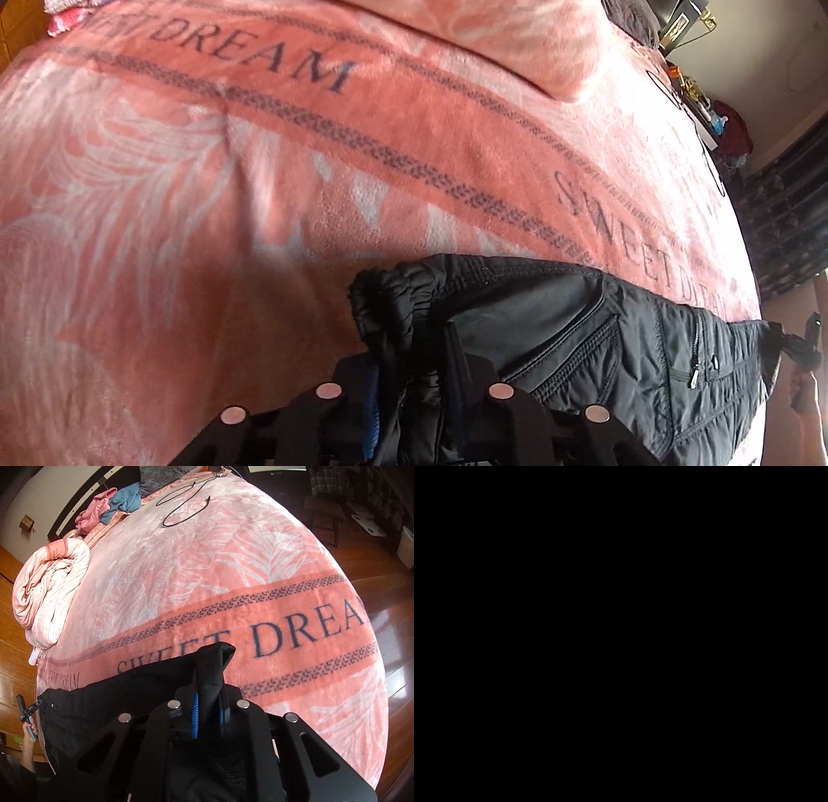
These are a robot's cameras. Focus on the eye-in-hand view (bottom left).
[request] Estimate the distance between the camera and the blanket at <207, 569>.
[reply] Roughly 236 mm
[request] Estimate the distance between the camera and pixel <227, 513>.
[reply] Roughly 290 mm
[request] Estimate the distance between the camera and pixel <321, 730>.
[reply] Roughly 113 mm
[request] Estimate the distance between the camera and pixel <164, 545>.
[reply] Roughly 312 mm
